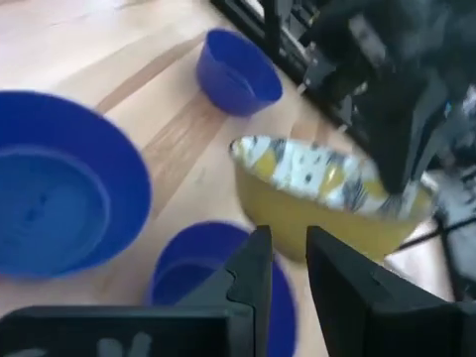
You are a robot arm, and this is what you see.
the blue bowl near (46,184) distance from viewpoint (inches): 8.5
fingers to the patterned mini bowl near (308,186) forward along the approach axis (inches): 5.0
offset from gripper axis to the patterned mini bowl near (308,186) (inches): right 1.1, down 1.3
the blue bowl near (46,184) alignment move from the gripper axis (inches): left 6.1, down 0.9
